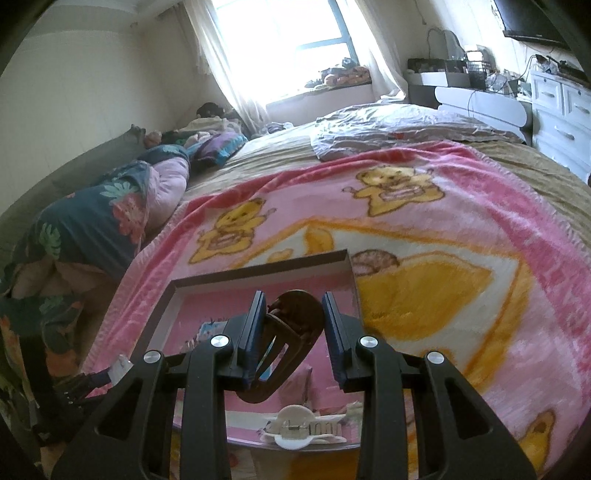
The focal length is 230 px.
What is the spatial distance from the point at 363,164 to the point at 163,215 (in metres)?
0.66

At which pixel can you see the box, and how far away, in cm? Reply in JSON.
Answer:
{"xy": [259, 271], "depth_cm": 31.6}

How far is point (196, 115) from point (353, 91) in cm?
188.7

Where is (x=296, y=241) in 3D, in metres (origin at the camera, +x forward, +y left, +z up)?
(0.393, -0.006, 0.002)

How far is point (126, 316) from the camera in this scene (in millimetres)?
374

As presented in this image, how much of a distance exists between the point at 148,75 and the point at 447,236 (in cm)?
325.8

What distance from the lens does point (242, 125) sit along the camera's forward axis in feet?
7.36

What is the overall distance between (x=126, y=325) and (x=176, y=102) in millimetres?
2858

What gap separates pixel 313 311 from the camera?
119 mm

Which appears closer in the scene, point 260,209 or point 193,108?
point 260,209

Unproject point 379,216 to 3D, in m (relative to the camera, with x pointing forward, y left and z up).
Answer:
(0.370, -0.149, 0.046)

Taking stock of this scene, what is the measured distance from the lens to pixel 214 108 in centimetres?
218.8

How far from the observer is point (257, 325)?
0.09 m

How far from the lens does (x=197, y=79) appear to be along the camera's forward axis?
2013 millimetres

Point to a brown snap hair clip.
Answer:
(288,332)

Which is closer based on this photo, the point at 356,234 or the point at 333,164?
the point at 356,234

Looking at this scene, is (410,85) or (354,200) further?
(410,85)

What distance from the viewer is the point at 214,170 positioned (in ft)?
3.73

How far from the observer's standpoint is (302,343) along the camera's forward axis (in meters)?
0.12
